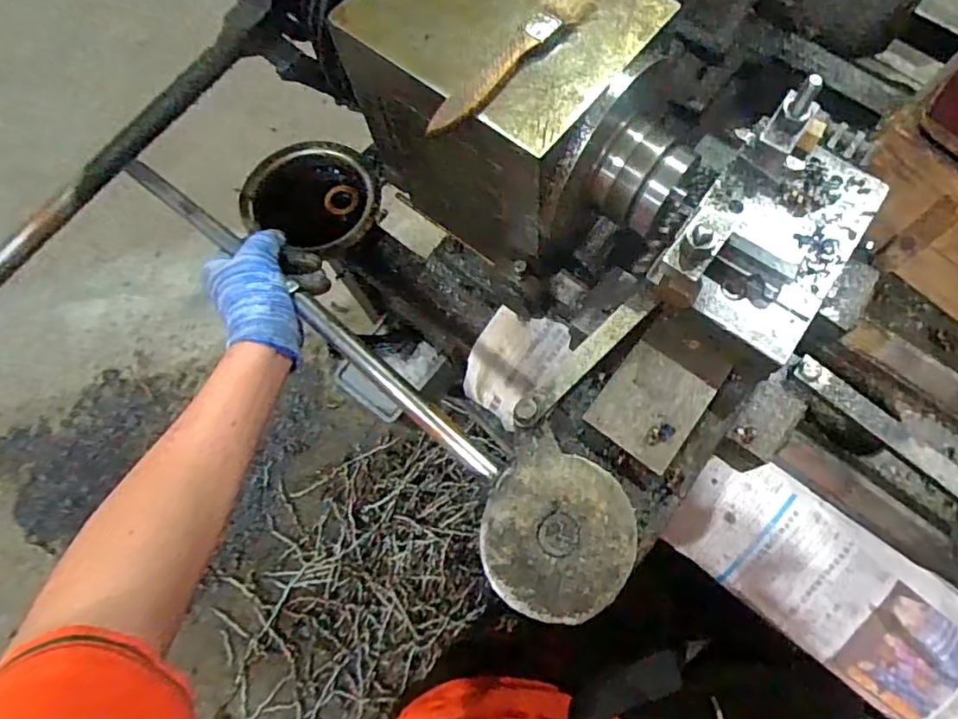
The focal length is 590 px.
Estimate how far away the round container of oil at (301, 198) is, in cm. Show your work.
Edges: (238, 198), (381, 198)
Actual span ≈ 15.2 cm
Span in the image = 381 - 238 = 143 px
Depth = focal length × actual span / span in the image = 590 × 15.2 / 143 = 62.7 cm
